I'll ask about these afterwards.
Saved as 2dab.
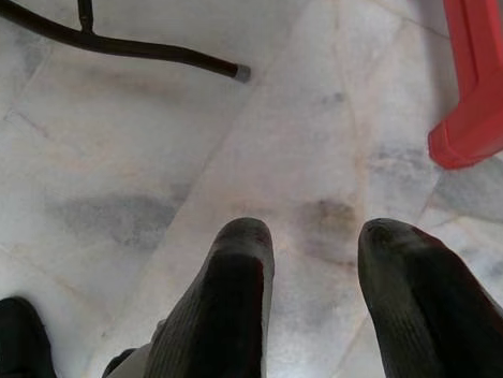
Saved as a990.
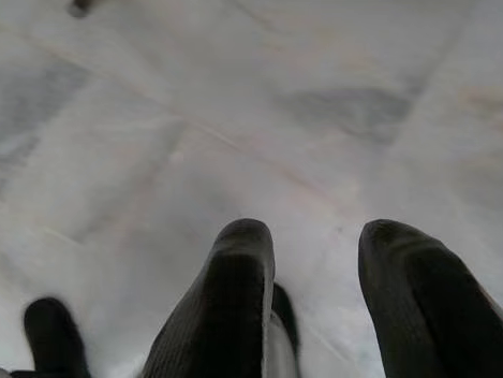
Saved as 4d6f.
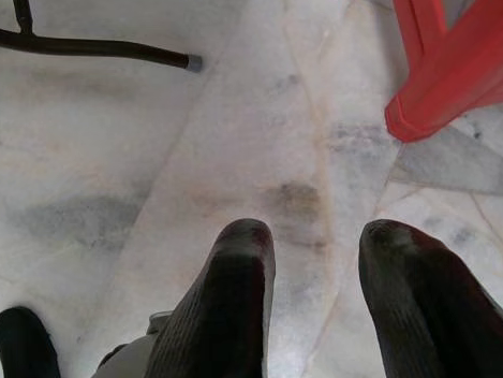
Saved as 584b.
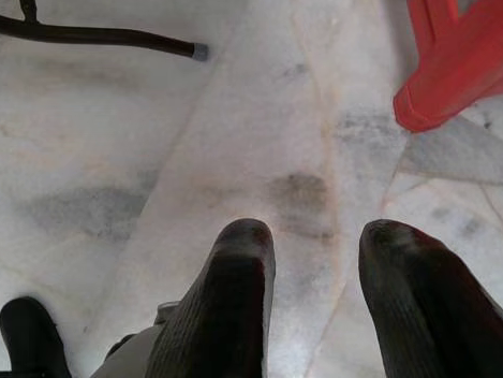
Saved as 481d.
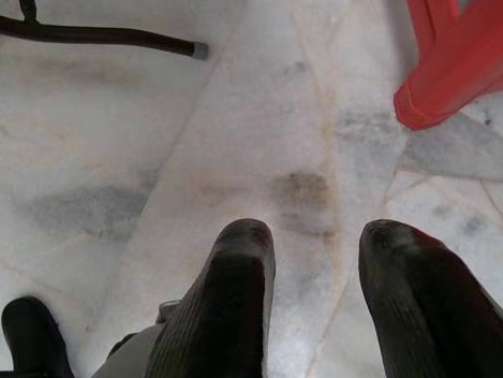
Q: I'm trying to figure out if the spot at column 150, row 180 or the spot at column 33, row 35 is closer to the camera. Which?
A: Between the spot at column 150, row 180 and the spot at column 33, row 35, the one more in the foreground is the spot at column 33, row 35.
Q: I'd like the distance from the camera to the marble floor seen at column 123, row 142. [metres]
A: The z-distance from the camera to the marble floor seen at column 123, row 142 is 0.676 m.
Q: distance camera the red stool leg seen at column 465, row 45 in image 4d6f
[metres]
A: The distance from the camera to the red stool leg seen at column 465, row 45 in image 4d6f is 0.478 m.
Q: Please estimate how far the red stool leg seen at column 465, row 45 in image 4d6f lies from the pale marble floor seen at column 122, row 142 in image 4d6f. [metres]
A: The pale marble floor seen at column 122, row 142 in image 4d6f lies at a distance from the red stool leg seen at column 465, row 45 in image 4d6f of about 0.490 m.
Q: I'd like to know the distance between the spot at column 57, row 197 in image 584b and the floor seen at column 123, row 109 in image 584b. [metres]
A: In the real scene, the spot at column 57, row 197 in image 584b and the floor seen at column 123, row 109 in image 584b are separated by 0.170 m, point to point.
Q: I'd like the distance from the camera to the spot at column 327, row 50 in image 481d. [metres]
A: Along the camera's viewing axis, the spot at column 327, row 50 in image 481d is 0.691 m out.
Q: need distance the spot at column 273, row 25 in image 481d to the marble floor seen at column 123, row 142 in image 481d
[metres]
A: The actual distance between the spot at column 273, row 25 in image 481d and the marble floor seen at column 123, row 142 in image 481d is close to 0.299 m.
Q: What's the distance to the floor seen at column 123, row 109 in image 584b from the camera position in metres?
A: The distance between the lens and the floor seen at column 123, row 109 in image 584b is 0.683 m.
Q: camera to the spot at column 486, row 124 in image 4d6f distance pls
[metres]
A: The depth of the spot at column 486, row 124 in image 4d6f is 0.698 m.
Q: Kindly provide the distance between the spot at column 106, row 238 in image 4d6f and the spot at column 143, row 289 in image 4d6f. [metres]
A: As the crow flies, the spot at column 106, row 238 in image 4d6f to the spot at column 143, row 289 in image 4d6f is 0.096 m.
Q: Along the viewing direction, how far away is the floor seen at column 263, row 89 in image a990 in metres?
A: Along the camera's viewing axis, the floor seen at column 263, row 89 in image a990 is 0.667 m out.
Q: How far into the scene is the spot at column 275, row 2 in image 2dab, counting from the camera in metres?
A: The range from the camera to the spot at column 275, row 2 in image 2dab is 0.731 m.
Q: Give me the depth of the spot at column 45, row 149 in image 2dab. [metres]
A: The estimated depth of the spot at column 45, row 149 in image 2dab from the camera is 0.695 m.
